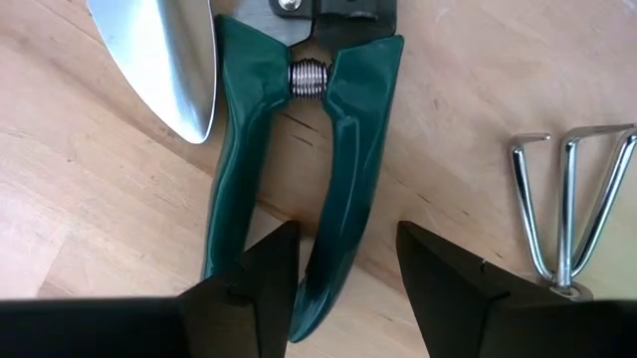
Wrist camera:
- If I'm looking through this camera, how far away is the silver trowel at [159, 60]? Give it in centimetres. A rough figure will do. Just the number.
= 9
- Could you estimate how far the green-handled pruning shears at [350, 151] is from the camera? Give it in centimetres. A rough figure will do. Just the number.
= 9
- What's the distance to the surface at [178, 209] from the camera position? Give it in centimetres. A rough figure will do. Just the number.
= 11
- Taking depth into account, what's the distance between the surface at [51, 155] and the surface at [328, 31]? Give it in centimetres. A rough figure will do. Just the number.
= 10
- What's the depth to the surface at [377, 170]? Give it in centimetres. A rough figure will do. Just the number.
= 9
- Report the depth value at the surface at [51, 155]. Give it in centimetres. A rough figure will do. Just the number.
= 11
